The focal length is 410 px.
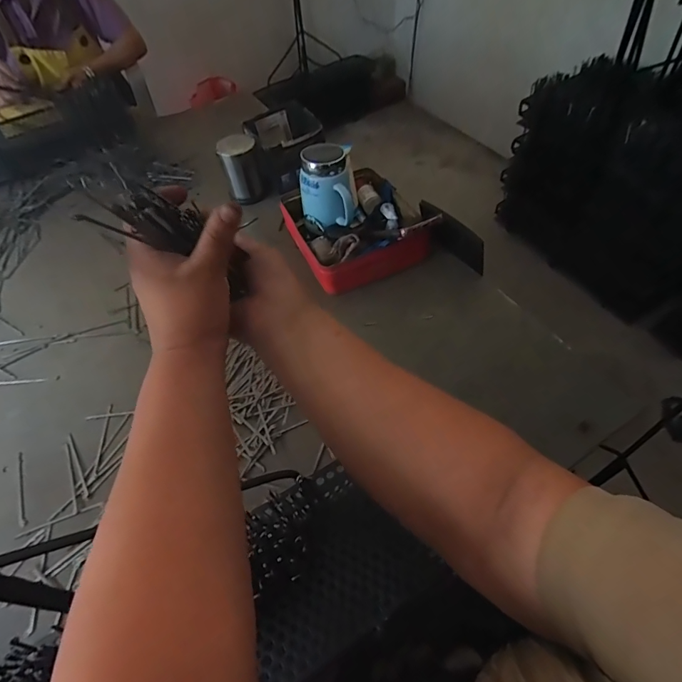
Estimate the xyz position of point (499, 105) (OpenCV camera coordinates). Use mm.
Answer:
(589, -872, 1538)

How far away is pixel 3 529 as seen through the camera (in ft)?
1.625

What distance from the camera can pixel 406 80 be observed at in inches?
74.63

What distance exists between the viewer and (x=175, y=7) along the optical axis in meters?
1.498

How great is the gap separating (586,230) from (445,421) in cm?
127.8

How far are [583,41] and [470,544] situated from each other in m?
1.407

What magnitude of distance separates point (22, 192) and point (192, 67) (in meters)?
1.013

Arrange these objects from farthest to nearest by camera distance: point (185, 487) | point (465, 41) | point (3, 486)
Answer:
point (465, 41)
point (3, 486)
point (185, 487)

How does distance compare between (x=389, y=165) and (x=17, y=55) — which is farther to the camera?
(x=389, y=165)

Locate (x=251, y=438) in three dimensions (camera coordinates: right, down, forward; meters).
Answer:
(-0.116, 0.126, 0.535)

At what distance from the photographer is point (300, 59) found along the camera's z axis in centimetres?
172.3

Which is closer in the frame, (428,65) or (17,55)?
(17,55)

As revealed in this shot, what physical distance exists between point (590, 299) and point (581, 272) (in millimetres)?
153

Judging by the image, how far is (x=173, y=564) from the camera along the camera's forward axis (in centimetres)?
22.0

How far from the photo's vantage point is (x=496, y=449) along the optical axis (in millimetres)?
290

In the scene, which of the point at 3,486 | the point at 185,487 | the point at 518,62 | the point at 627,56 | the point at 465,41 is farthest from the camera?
the point at 465,41

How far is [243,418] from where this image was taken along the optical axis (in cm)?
55.2

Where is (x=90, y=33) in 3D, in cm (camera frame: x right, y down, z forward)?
(-65.9, -81.0, 109.3)

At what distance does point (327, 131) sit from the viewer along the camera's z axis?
1951 millimetres

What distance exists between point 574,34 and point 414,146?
67.8 centimetres

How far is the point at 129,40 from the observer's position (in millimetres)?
1117

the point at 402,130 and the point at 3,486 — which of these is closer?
the point at 3,486

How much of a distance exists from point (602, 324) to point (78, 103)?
151.2cm
